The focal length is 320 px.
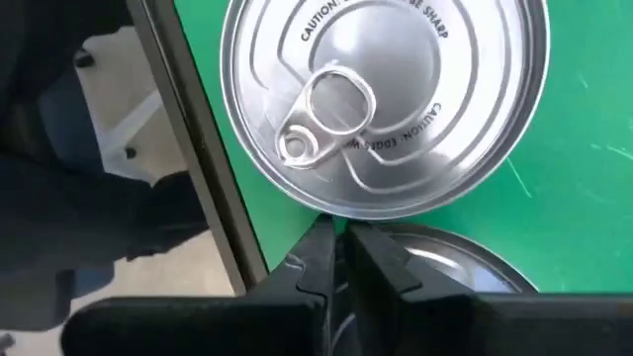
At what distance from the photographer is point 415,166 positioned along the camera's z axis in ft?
0.322

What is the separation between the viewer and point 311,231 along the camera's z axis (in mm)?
90

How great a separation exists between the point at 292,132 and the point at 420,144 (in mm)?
39

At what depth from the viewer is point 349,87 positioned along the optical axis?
96 millimetres

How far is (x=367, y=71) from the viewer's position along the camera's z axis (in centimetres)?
9.5

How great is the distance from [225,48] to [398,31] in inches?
2.04

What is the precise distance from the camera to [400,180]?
100mm

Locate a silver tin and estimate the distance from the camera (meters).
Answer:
(386, 94), 0.095 meters

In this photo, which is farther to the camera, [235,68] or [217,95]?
[217,95]

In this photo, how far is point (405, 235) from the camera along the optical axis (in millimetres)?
113

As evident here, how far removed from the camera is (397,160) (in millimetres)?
99

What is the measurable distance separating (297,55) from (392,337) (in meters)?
0.079

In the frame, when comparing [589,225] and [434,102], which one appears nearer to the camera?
[434,102]

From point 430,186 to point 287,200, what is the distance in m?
0.064

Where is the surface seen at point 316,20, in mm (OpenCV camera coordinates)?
(1, -46, 94)

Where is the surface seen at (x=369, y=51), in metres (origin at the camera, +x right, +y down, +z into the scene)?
(0.016, -0.037, 0.094)

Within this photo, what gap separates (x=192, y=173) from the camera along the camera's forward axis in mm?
148
